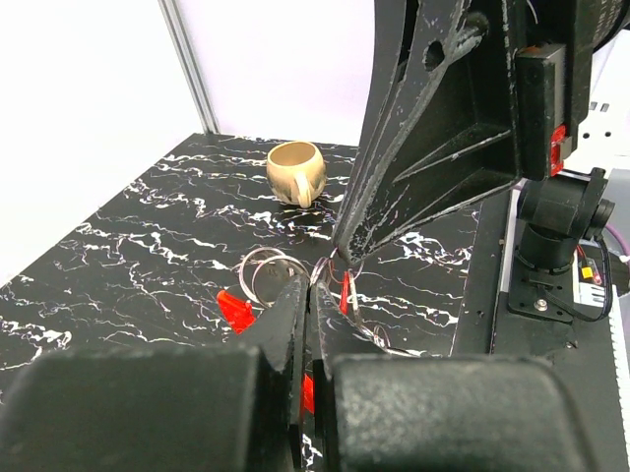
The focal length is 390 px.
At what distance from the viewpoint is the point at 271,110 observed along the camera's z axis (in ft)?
2.94

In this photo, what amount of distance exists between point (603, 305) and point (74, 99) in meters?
0.88

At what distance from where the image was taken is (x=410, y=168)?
5.83 inches

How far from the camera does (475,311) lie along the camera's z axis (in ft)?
1.59

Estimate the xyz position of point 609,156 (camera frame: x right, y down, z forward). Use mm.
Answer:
(296, -84, 383)

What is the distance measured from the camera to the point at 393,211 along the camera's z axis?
0.15m

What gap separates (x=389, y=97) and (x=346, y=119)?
28.28 inches

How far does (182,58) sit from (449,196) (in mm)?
903

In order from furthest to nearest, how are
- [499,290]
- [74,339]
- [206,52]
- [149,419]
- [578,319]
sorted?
[206,52] > [74,339] > [499,290] > [578,319] > [149,419]

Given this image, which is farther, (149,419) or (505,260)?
(505,260)

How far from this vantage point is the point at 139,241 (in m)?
0.67

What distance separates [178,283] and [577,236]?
20.78 inches

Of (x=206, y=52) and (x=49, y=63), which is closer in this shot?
(x=49, y=63)

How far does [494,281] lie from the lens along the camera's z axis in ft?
1.69

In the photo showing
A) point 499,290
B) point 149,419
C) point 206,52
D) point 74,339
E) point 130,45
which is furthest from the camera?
point 206,52

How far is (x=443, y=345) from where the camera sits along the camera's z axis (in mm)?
447

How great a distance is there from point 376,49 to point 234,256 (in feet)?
1.62

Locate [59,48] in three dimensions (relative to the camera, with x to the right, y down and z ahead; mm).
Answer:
(-441, -328, 651)

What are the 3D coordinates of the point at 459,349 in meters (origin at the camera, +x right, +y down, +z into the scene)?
(0.168, 0.129, 0.449)

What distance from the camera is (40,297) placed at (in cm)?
60.2

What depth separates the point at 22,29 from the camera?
0.60 meters

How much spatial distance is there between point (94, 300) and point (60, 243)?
7.91 inches
